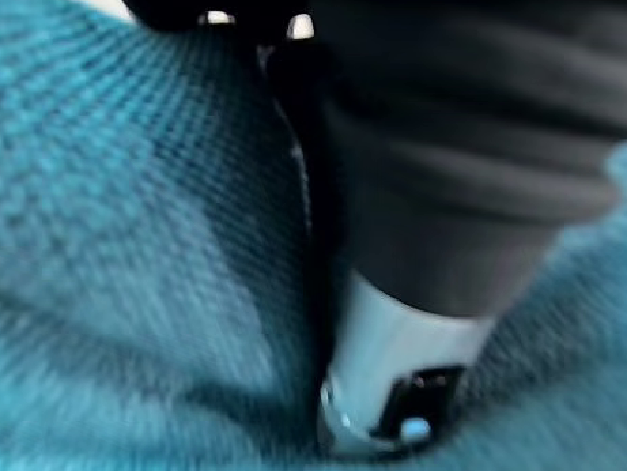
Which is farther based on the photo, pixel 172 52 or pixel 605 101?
pixel 172 52

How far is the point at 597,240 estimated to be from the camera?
8.6cm

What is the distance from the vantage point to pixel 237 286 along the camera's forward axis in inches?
3.28

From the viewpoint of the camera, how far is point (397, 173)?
62 millimetres

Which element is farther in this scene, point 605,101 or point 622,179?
point 622,179

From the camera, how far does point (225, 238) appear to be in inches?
3.25

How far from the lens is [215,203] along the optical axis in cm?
8.2

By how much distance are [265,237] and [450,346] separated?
4.2 centimetres

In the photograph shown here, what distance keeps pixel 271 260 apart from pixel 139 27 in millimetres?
51

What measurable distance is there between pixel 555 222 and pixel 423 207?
0.80 inches

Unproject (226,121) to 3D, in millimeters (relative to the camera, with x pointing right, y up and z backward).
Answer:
(-17, 23, -83)

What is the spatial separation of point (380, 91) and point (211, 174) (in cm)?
3.8

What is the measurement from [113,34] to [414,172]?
0.06 m

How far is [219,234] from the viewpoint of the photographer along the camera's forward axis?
0.08 metres

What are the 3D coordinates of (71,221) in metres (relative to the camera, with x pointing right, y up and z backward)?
(-0.043, 0.003, -0.075)

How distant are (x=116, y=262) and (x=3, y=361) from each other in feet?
0.09

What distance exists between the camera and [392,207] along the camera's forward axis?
66mm

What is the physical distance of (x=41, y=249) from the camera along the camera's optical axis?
74 millimetres

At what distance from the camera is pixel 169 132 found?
0.08 meters

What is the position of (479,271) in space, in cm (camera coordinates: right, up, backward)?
(2.8, -0.6, -6.8)
